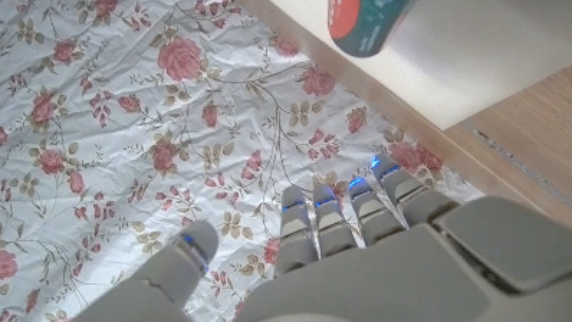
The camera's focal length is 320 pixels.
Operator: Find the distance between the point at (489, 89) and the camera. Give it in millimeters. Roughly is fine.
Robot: 180 millimetres
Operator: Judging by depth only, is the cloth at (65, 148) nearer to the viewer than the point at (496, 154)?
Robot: Nope
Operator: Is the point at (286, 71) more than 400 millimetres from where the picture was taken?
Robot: Yep
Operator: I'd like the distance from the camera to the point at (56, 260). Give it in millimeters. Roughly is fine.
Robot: 719 millimetres
